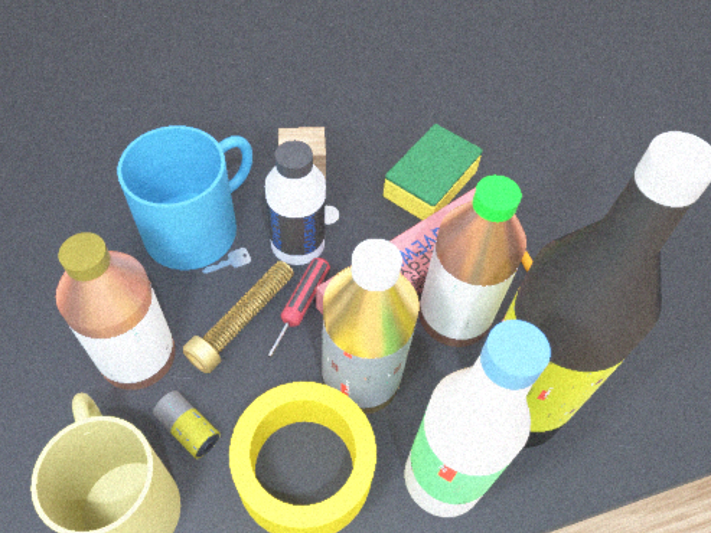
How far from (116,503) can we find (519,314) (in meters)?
0.325

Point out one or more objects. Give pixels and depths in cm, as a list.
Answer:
- bottle (476, 421): 37.2 cm
- bolt (235, 319): 56.1 cm
- key (234, 261): 61.5 cm

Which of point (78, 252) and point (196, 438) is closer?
point (78, 252)

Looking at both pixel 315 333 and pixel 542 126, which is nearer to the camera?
pixel 315 333

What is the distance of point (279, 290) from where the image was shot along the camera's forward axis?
1.932 feet

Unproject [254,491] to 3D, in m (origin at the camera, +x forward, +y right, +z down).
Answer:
(0.464, -0.070, 0.156)

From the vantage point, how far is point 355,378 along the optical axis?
486mm

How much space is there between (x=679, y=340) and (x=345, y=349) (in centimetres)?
32.1

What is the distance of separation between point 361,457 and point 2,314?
342 mm

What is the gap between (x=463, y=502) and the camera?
1.539 feet

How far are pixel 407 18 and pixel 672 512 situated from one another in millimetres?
881

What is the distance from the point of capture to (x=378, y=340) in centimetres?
43.8

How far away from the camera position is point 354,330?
0.436 m

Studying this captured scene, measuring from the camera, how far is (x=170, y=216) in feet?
1.777

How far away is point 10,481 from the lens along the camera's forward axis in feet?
1.655

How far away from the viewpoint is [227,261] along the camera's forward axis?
2.019 feet

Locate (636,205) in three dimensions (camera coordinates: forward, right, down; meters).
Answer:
(0.323, 0.132, -0.029)

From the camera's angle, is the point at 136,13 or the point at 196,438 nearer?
the point at 196,438
